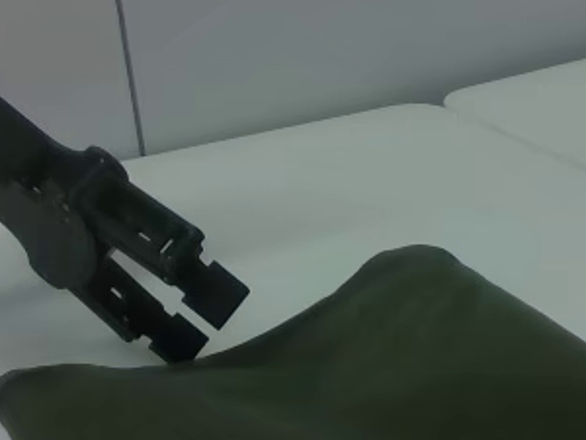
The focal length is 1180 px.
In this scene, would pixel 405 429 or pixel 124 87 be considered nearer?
pixel 405 429

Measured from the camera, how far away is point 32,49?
73.5 cm

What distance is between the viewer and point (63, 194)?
45.8cm

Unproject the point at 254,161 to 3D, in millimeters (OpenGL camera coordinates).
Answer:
(-24, 37, -745)

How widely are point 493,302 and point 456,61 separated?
1.250 feet

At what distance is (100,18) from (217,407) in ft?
1.22

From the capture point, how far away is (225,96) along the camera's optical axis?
0.79 metres

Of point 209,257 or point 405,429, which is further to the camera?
point 209,257

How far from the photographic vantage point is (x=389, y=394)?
43.9 cm

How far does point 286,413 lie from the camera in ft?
1.42

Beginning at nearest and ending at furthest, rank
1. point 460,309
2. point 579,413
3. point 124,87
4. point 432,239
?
point 579,413
point 460,309
point 432,239
point 124,87

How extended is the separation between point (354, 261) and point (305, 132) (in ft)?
0.74

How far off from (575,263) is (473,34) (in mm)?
336

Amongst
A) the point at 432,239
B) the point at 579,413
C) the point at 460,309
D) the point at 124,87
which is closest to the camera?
the point at 579,413

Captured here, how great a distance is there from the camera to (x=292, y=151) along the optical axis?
755 millimetres

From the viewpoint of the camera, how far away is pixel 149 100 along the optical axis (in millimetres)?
774

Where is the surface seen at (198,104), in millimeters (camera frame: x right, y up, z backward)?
(-62, 76, -787)

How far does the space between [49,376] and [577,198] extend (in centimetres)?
29.9

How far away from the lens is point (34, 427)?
439 millimetres

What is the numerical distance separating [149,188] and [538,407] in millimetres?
350

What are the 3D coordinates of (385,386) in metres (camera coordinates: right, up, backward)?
(0.035, -0.063, -0.445)

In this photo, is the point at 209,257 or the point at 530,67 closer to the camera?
the point at 209,257

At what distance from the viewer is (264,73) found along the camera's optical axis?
2.621 feet
